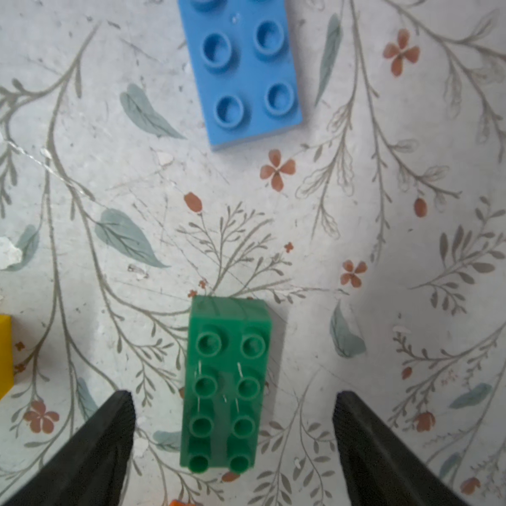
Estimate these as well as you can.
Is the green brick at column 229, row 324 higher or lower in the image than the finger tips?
Higher.
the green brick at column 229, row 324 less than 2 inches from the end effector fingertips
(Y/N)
Y.
